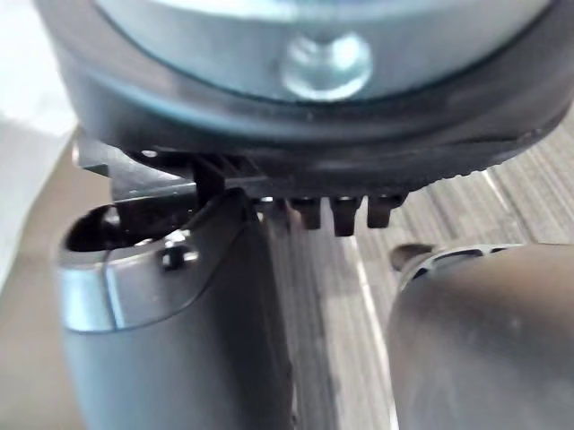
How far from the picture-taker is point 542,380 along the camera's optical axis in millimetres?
93

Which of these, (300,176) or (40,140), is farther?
(40,140)

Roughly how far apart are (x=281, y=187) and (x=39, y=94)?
10.39 inches

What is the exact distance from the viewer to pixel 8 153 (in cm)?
19.3

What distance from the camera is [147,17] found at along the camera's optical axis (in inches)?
1.63

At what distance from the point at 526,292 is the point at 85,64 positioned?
0.538ft

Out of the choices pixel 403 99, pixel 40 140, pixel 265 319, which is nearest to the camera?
pixel 403 99

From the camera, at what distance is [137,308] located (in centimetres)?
4.7

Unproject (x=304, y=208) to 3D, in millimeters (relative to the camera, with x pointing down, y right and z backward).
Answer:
(-5, 5, -123)

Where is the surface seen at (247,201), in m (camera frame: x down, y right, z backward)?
(-0.005, -0.012, -0.070)

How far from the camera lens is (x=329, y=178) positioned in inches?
2.92

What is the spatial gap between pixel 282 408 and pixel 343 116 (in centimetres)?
7.5

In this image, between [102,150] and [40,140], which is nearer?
[102,150]

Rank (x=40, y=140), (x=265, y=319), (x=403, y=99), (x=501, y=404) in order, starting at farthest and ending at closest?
(x=40, y=140), (x=501, y=404), (x=265, y=319), (x=403, y=99)

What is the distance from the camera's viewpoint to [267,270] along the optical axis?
7.5 cm

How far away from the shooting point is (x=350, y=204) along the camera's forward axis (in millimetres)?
116

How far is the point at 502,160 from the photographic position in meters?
0.070

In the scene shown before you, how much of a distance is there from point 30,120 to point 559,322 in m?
0.347

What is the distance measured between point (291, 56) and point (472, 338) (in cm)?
13.5

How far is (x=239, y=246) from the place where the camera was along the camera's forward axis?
6.3 centimetres

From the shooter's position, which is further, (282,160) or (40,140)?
(40,140)

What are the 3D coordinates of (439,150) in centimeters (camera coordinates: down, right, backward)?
(-1.5, 3.2, -6.0)
